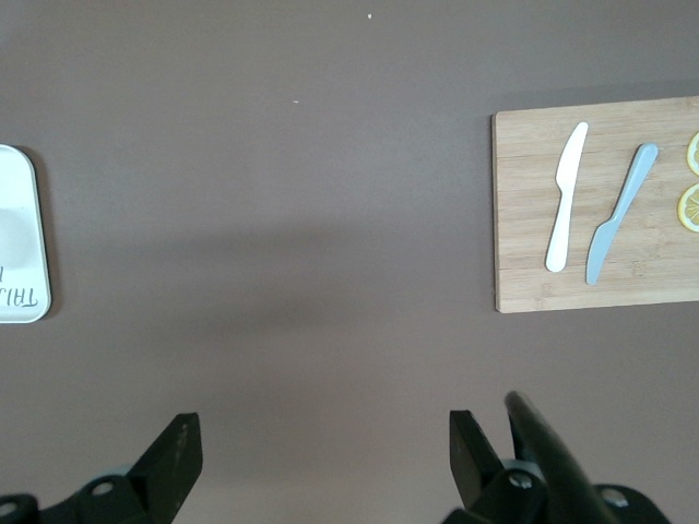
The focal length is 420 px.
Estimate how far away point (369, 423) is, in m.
0.56
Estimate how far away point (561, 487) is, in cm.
9.8
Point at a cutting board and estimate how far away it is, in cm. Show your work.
Location: (651, 264)
Opposite edges: (594, 105), (600, 306)
Size in the image = √((600 − 594)² + (306 − 105)²) = 201 px
True size ≈ 24.0 cm
Distance from the camera = focal length × true size ÷ size in the image = 420 × 24.0 ÷ 201 = 50.1 cm
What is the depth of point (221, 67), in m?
0.49
